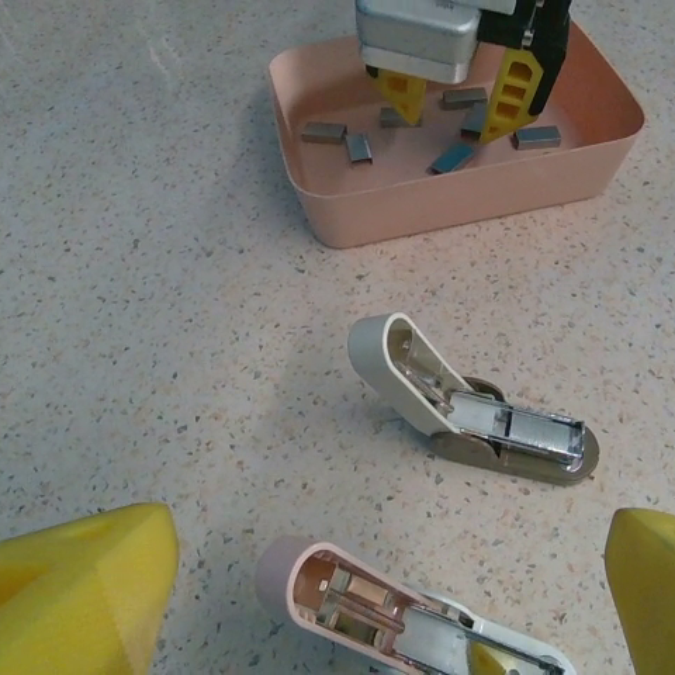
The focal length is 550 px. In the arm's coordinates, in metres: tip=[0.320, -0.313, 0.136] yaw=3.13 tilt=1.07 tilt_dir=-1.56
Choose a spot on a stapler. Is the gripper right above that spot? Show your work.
Stapler: at (404, 626)
Going straight down, the gripper lands at: (405, 617)
Gap right in the image ≈ -0.001 m
Gap up in the image ≈ -0.002 m
Image right, in the arm's axes = (cos(yaw), sin(yaw)) = (cos(3.13), sin(3.13)) = (-1.000, 0.012)
Image up, in the arm's axes = (-sin(yaw), cos(yaw)) = (-0.012, -1.000)
Move = gap right * image right + gap up * image up = -0.001 * (-1.000, 0.012) + (-0.002) * (-0.012, -1.000) = (0.001, 0.002) m
New position = tip + move = (0.320, -0.313) + (0.001, 0.002) = (0.321, -0.311) m
Length of the move = sqrt(0.001^2 + 0.002^2) = 0.002 m
Lined up (within 0.02 m)? 0.002 < 0.02, so yes
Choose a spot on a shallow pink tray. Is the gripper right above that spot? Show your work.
Shallow pink tray: at (395, 211)
Going straight down, the gripper lands at: (405, 617)
Gap right in the image ≈ -0.002 m
Gap up in the image ≈ 0.179 m
Image right, in the arm's axes = (cos(yaw), sin(yaw)) = (cos(3.13), sin(3.13)) = (-1.000, 0.012)
Image up, in the arm's axes = (-sin(yaw), cos(yaw)) = (-0.012, -1.000)
Move = gap right * image right + gap up * image up = -0.002 * (-1.000, 0.012) + 0.179 * (-0.012, -1.000) = (0.000, -0.179) m
New position = tip + move = (0.320, -0.313) + (0.000, -0.179) = (0.320, -0.492) m
Length of the move = sqrt(0.000^2 + (-0.179)^2) = 0.179 m
Lined up (within 0.02 m)? 0.179 >= 0.02, so no
